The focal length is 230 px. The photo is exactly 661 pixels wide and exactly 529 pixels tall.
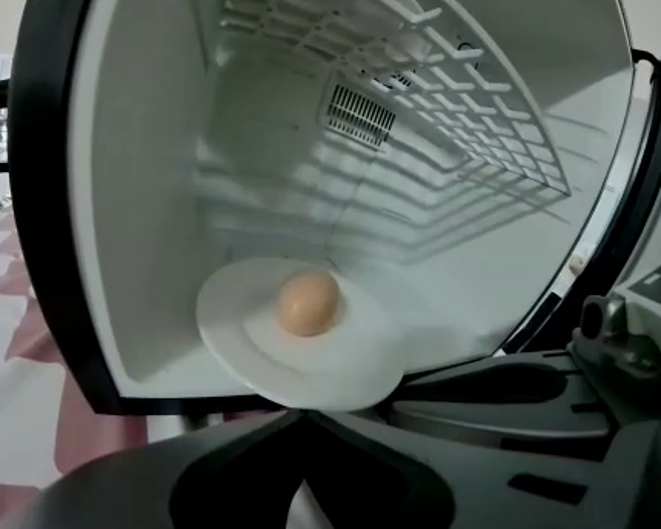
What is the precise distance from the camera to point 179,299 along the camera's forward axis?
0.422 ft

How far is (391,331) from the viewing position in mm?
179

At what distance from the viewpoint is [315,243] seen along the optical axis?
0.319 metres

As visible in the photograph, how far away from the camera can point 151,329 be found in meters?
0.093

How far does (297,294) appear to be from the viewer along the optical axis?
0.140m

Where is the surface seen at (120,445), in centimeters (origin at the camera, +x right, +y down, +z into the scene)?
(-12.3, 10.4, 7.8)

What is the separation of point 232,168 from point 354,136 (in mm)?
146

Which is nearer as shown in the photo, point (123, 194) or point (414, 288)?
point (123, 194)

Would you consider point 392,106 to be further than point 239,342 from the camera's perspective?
Yes

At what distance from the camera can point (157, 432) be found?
0.310 ft

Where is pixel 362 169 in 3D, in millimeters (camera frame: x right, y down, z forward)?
(41, -122, 295)

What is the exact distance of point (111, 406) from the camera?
75mm

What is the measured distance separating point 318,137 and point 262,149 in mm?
66

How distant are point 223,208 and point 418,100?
0.763 feet

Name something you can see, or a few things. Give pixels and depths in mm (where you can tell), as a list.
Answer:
- brown egg (305, 305): 139 mm
- white wire shelf (428, 46)
- plate (326, 365): 136 mm

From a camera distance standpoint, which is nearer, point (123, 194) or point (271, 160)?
point (123, 194)

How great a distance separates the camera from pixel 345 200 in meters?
0.306

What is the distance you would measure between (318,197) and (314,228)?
0.134 feet
